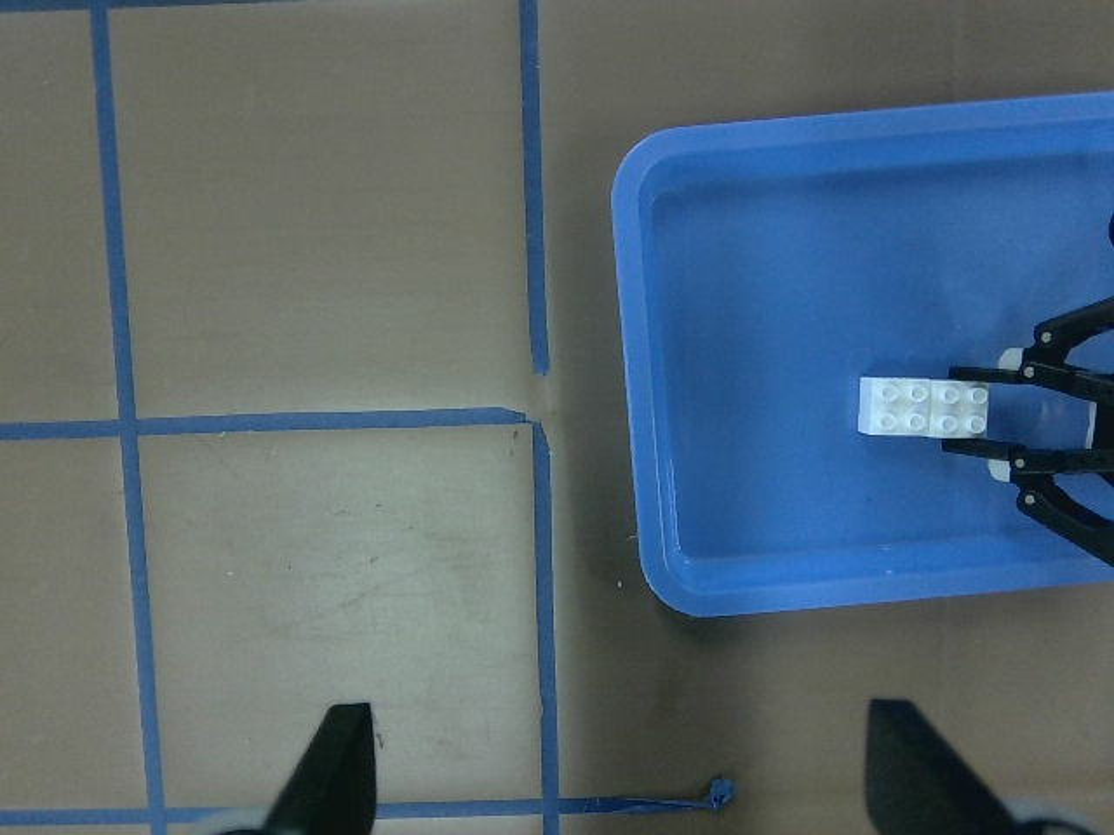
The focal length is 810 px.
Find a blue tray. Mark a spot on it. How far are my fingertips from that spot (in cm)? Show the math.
Where the fingertips would meet: at (624, 709), depth ~ 16.0 cm
Blue tray: at (803, 256), depth ~ 46.2 cm
Ahead = object depth - fingertip depth = 46.2 - 16.0 = 30.2 cm
Right of the fingertips ~ 12.5 cm
Down from the fingertips ~ -15.0 cm
Distance = sqrt(ahead**2 + right**2 + down**2) = sqrt(30.2**2 + 12.5**2 + (-15.0)**2) = 36.0 cm
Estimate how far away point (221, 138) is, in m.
0.460
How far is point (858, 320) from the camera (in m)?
0.465
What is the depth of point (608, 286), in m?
0.466
